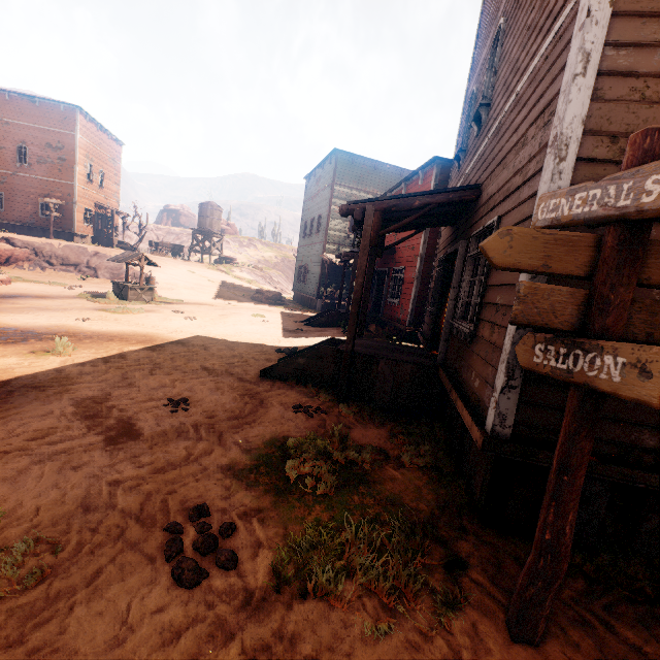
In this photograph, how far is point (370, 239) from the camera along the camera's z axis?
591cm

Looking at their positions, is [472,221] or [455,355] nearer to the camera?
[455,355]

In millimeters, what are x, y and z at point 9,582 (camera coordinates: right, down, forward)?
(-2181, 1718, 2248)

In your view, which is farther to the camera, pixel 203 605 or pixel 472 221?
pixel 472 221

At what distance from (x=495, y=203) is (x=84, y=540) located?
5660 millimetres

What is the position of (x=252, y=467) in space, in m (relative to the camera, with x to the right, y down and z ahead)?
(-0.91, 1.61, 3.86)

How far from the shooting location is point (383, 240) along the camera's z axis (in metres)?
8.02

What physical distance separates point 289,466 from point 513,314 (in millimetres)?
2941

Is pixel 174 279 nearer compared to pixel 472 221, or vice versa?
pixel 472 221

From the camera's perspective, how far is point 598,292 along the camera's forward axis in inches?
76.2

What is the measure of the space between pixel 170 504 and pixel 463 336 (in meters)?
4.18

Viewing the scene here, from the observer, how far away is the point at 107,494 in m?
3.12

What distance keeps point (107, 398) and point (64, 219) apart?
32.3 metres

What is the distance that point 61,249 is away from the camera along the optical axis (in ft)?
78.9

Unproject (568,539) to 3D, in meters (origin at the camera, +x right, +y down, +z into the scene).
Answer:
(1.50, 1.32, 2.08)

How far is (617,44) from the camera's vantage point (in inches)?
103

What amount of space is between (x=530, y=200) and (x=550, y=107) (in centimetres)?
86

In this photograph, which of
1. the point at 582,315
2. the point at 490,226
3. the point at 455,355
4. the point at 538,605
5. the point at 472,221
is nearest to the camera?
the point at 582,315

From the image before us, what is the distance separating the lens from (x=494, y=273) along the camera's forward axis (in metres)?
3.97

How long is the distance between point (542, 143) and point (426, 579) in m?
3.94

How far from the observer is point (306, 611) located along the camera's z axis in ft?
7.35

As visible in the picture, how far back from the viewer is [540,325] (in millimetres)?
2035

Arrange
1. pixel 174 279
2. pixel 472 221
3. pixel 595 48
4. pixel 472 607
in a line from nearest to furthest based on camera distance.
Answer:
1. pixel 472 607
2. pixel 595 48
3. pixel 472 221
4. pixel 174 279
